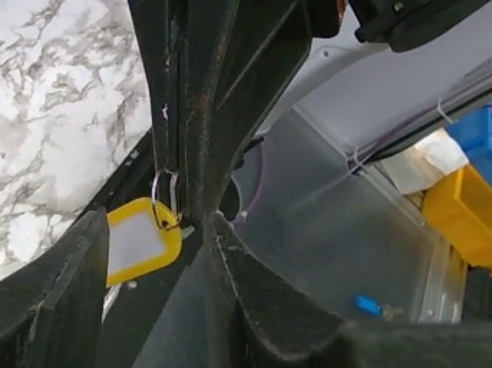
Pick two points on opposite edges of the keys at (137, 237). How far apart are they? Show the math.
Real size ≈ 2.2 cm
Endpoints: (125, 204), (150, 271)
Apparent size = sqrt((150 - 125)^2 + (271 - 204)^2) = 72 px
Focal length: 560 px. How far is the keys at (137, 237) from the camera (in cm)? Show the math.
Depth = focal length * real size / apparent size = 560 * 2.2 / 72 = 17.1 cm
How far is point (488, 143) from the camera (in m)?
1.03
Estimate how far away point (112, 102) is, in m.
0.74
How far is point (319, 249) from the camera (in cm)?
83.4
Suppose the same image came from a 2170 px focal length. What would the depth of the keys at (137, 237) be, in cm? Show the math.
Depth = focal length * real size / apparent size = 2170 * 2.2 / 72 = 66.3 cm
